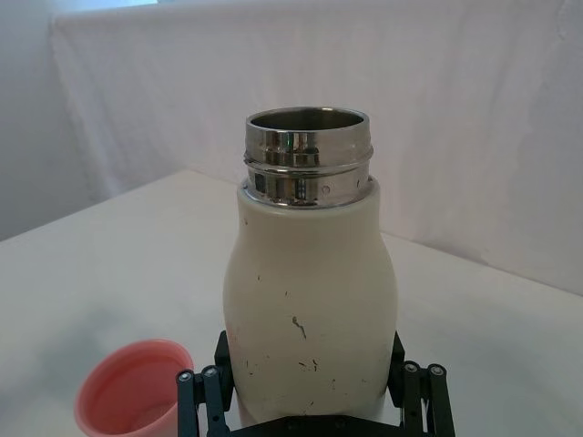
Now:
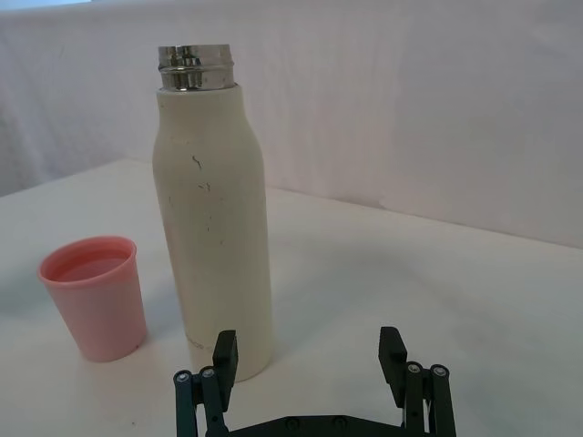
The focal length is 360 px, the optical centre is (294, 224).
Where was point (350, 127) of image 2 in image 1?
[453, 164]
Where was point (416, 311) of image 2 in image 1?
out of view
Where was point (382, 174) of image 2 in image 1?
[490, 225]
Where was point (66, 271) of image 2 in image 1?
[105, 387]
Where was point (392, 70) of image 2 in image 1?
[524, 99]
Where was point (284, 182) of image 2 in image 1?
hidden
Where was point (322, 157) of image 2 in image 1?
[410, 194]
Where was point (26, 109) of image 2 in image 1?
[92, 111]
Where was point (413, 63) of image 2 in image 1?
[560, 91]
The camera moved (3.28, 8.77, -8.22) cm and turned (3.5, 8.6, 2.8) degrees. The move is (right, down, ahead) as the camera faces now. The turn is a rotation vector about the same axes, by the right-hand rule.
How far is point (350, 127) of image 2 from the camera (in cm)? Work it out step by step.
In image 1: (453, 164)
Lens distortion: small
Without the rotation = (453, 164) rotated by (-3.5, -8.6, -2.8) degrees = (389, 183)
Parallax in y = 183 - 127 = 56 px
Pixels from centre = 183 - 224 = -41 px
Depth = (focal length * move down - pixels from centre * move ahead) / parallax = (360 * 8.77 - (-41) * (-8.22)) / 56 = (3157.2 - 337.02) / 56 = 2820.18 / 56 = 50.4 cm
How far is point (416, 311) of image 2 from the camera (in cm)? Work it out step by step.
In image 1: out of view, so can't triangulate
Depth ~ 33.0 cm
